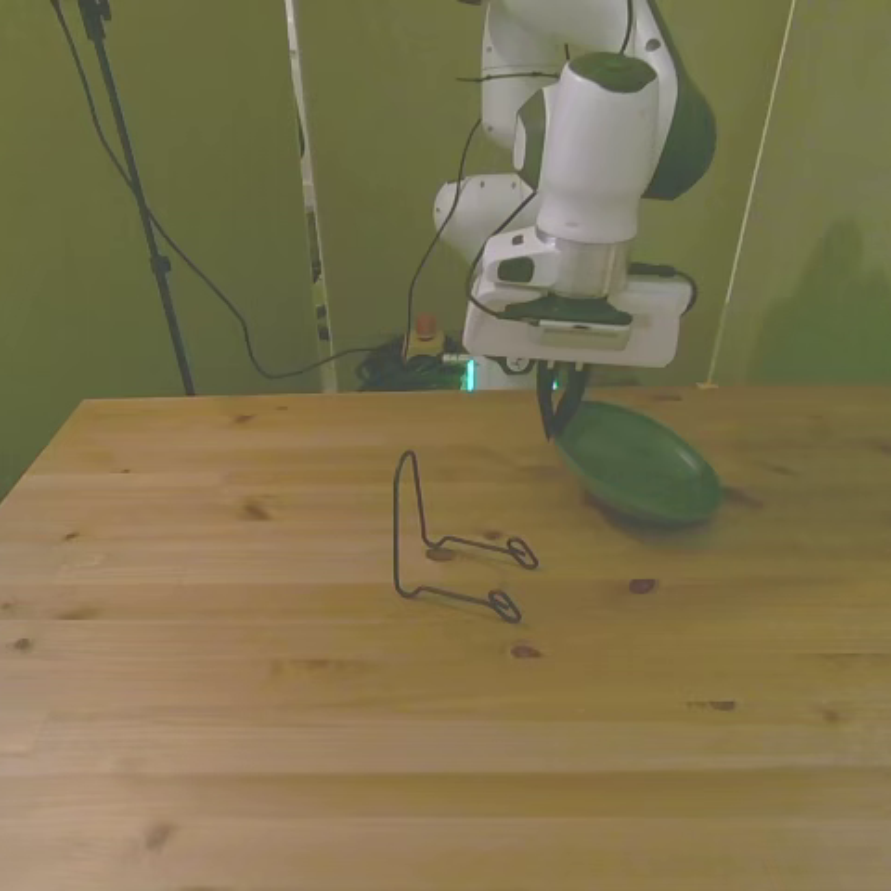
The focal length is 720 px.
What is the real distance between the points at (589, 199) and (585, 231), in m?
0.025
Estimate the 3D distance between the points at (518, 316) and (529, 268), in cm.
5.7
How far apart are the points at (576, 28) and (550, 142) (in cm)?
24.8
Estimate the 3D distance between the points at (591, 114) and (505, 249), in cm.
13.4
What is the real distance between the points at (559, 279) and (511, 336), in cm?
7.8
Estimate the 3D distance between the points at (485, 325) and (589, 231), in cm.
12.8
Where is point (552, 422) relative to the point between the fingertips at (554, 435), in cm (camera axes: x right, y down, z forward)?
-0.6, -1.3, -2.2
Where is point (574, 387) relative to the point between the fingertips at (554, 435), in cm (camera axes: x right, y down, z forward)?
1.0, -4.6, -4.8
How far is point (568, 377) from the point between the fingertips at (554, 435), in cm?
7.7
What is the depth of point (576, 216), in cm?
58.3
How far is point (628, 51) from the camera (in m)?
0.703
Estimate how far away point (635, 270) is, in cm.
63.6
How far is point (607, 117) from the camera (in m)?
0.536
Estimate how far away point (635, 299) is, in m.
0.638
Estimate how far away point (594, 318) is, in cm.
65.5
